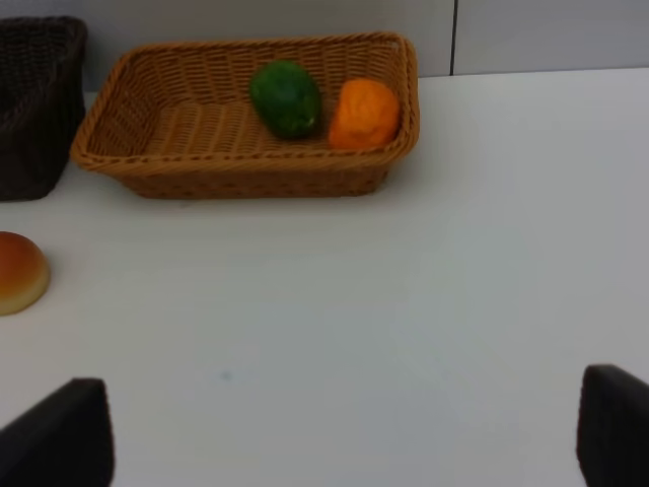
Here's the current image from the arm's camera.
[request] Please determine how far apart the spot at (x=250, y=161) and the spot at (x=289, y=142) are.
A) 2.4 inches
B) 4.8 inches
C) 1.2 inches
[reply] B) 4.8 inches
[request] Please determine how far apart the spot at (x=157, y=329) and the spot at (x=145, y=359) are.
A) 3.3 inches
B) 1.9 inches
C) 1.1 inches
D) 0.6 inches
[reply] C) 1.1 inches
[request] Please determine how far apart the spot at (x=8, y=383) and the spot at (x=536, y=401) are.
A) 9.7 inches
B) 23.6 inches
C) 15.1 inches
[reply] C) 15.1 inches
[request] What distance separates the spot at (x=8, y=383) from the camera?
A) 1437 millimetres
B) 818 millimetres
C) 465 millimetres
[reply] C) 465 millimetres
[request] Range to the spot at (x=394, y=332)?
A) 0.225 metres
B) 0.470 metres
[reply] B) 0.470 metres
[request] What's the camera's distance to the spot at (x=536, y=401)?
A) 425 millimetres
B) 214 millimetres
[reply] A) 425 millimetres
